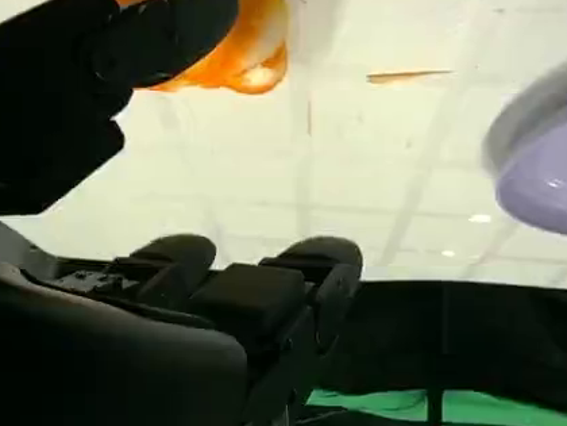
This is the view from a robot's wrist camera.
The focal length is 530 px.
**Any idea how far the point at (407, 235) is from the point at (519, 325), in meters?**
0.537 m

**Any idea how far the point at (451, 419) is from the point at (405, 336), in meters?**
0.246 m

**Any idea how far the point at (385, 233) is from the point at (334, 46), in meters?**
0.253 m

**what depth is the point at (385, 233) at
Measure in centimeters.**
49.2 cm

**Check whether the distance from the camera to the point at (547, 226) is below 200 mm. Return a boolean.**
false

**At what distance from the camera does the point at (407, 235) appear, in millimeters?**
495 mm

